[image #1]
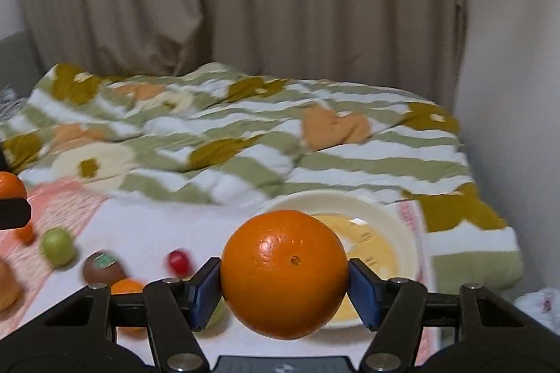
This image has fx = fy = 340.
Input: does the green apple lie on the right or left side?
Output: Left.
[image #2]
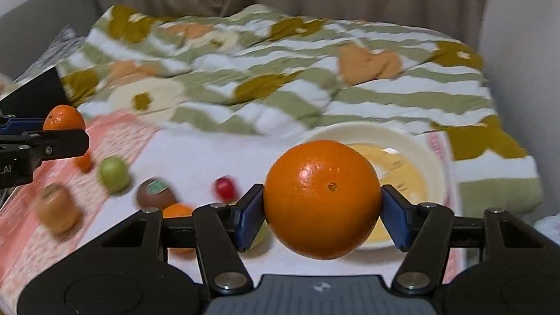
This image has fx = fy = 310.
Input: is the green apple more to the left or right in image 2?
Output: Left.
